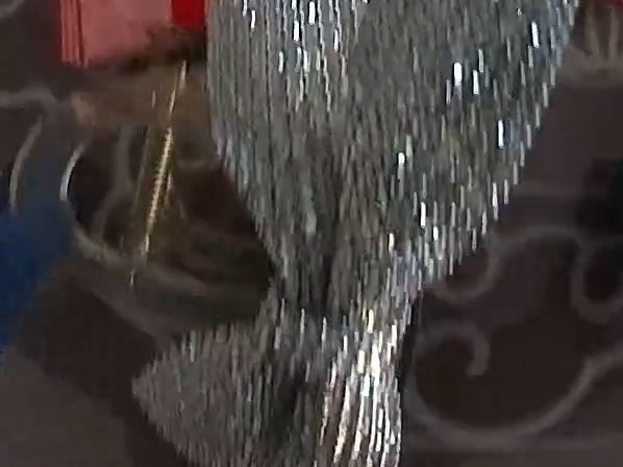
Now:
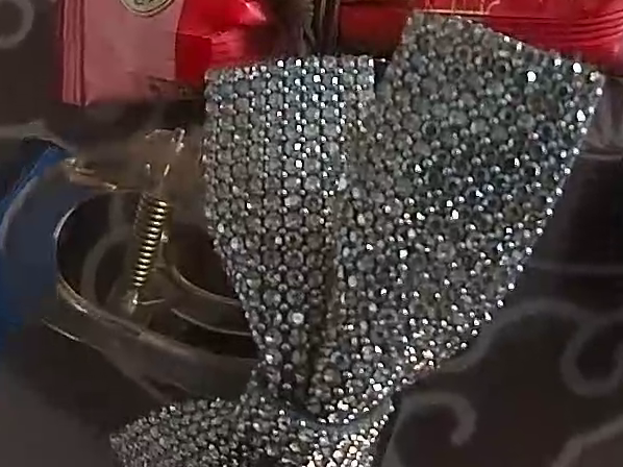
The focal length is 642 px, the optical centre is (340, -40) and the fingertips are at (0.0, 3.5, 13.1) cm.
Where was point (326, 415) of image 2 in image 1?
[346, 318]
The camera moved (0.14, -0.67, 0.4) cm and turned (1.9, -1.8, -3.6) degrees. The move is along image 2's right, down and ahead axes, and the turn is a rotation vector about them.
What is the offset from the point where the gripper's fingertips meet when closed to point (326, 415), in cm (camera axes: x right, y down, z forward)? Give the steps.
In image 1: (346, 318)
Lens distortion: too large to triangulate
Depth ≈ 5.0 cm
Right of the camera ≈ -0.1 cm
Down from the camera ≈ 4.3 cm
Offset = (right, down, depth) - fingertips = (-0.1, 4.3, 5.0) - (0.0, 3.5, 13.1) = (-0.1, 0.8, -8.1) cm
If I closed now, would that point be between the fingertips? no
